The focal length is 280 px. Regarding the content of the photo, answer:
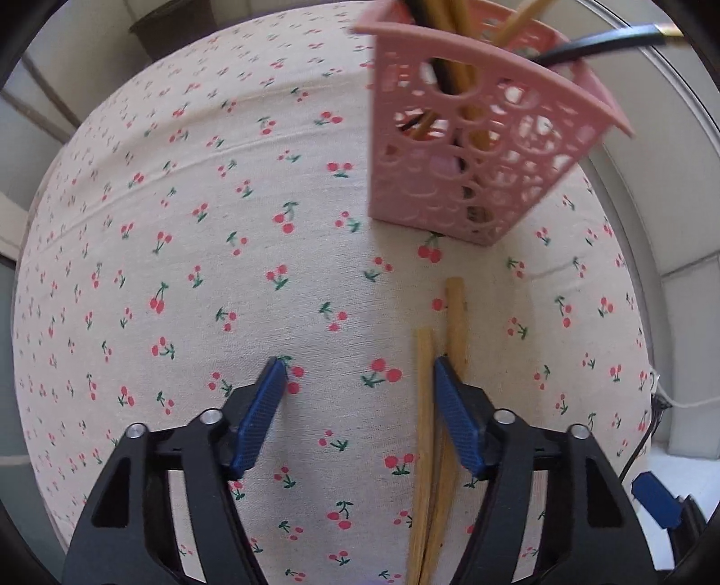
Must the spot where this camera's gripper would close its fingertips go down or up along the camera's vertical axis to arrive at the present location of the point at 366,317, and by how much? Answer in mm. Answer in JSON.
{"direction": "up", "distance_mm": 24}

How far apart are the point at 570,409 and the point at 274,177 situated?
0.709 feet

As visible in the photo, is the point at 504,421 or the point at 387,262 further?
the point at 387,262

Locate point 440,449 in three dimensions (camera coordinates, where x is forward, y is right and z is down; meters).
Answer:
(0.109, 0.037, 0.071)

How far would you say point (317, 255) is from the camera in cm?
13.2

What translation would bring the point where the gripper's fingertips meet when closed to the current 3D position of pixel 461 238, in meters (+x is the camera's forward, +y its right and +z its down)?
(0.002, 0.052, -0.063)

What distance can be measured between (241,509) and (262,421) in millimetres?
76

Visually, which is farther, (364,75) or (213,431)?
(364,75)

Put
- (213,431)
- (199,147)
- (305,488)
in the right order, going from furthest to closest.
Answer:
1. (199,147)
2. (305,488)
3. (213,431)

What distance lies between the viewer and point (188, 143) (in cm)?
15.0

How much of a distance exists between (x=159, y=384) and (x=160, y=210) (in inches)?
4.21

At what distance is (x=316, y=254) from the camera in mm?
132

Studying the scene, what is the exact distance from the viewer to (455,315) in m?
0.125

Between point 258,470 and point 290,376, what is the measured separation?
0.053 meters

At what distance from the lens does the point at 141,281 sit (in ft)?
0.422

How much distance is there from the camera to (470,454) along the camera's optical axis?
6.8 cm

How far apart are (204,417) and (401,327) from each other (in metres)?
0.090

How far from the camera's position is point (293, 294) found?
12.8cm

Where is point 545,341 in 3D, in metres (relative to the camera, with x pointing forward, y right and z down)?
(0.123, 0.100, 0.026)

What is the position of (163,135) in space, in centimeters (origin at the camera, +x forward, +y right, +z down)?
(15.0, -15.4, -12.4)

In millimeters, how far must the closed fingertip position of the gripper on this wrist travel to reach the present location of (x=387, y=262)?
51

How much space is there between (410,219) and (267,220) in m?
0.073

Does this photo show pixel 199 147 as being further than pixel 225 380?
Yes

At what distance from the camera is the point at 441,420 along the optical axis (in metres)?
0.114

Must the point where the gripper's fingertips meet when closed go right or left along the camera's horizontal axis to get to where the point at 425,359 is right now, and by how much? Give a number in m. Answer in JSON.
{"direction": "right", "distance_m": 0.029}

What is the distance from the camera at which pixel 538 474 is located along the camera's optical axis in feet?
0.349

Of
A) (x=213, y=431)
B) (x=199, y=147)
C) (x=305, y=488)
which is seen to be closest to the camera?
(x=213, y=431)
